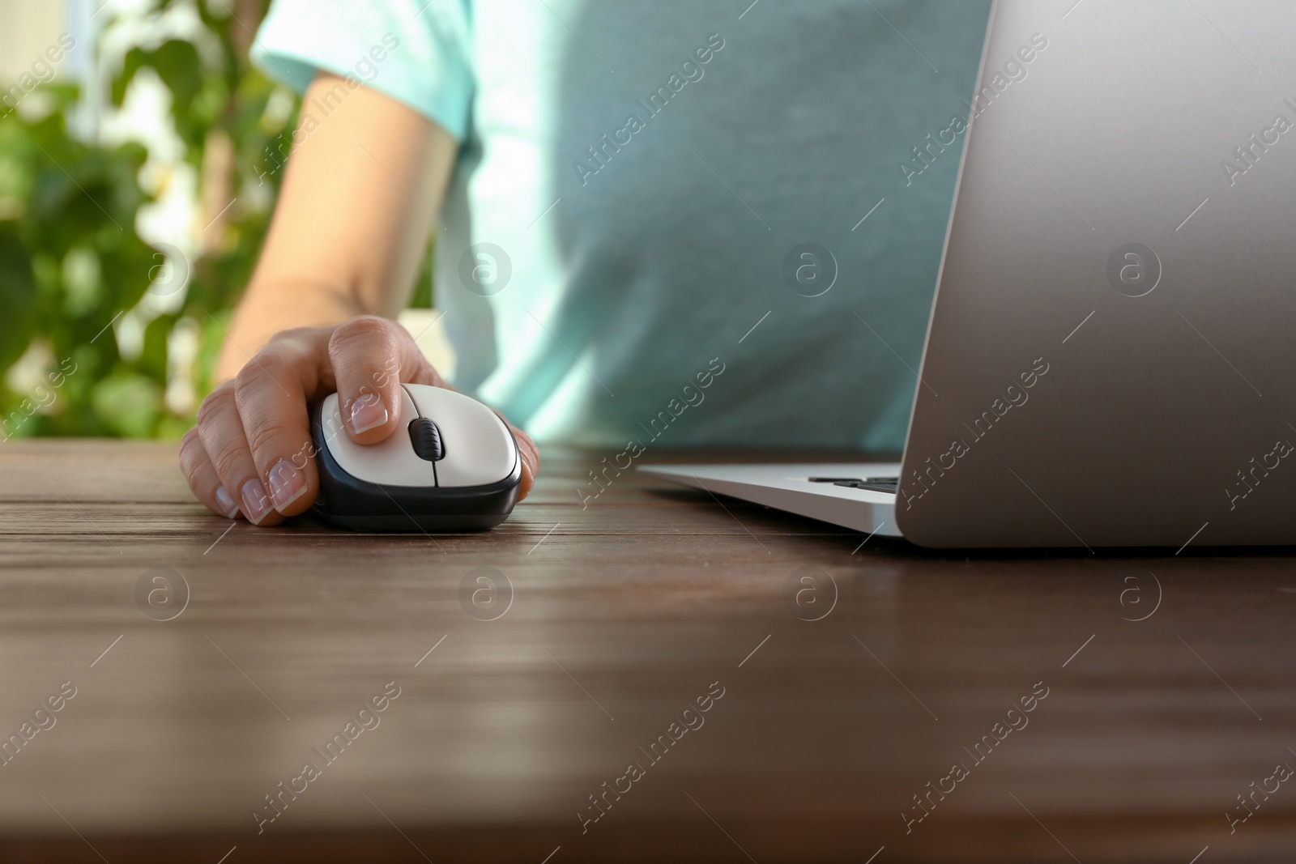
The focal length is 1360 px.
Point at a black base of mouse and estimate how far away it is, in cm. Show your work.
Pixel: (407, 500)
Endpoints: (321, 487), (511, 511)
Apparent span = √((511 - 321)² + (511 - 487)²) = 192 px
Physical span ≈ 5.9 cm
Distance from the camera = focal length × physical span / apparent span = 1360 × 5.9 / 192 = 41.8 cm
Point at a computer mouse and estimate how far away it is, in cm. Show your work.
Pixel: (418, 466)
Endpoints: (319, 469), (522, 461)
Apparent span = √((522 - 319)² + (469 - 461)²) = 203 px
Physical span ≈ 6.3 cm
Distance from the camera = focal length × physical span / apparent span = 1360 × 6.3 / 203 = 42.2 cm
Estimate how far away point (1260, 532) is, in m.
0.404
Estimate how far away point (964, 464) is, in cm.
36.9
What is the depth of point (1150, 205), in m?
0.356
